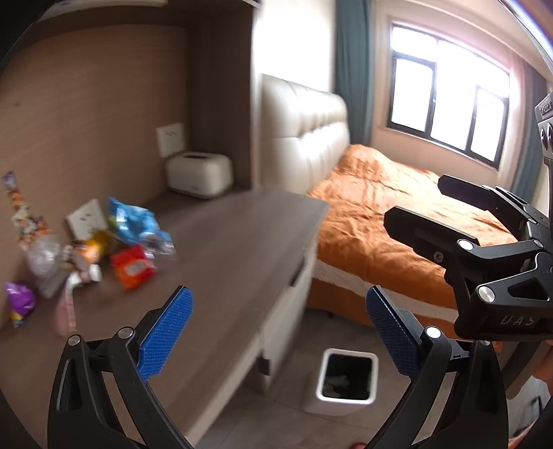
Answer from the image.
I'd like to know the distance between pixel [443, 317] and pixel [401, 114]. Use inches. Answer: 86.2 in
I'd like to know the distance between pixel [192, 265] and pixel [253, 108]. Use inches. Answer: 14.5 in
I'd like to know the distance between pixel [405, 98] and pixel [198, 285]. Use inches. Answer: 103.7 in
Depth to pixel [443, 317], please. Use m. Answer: 0.660 m
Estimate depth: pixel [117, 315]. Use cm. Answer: 22.5 cm
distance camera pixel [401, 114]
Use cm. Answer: 184.6 cm
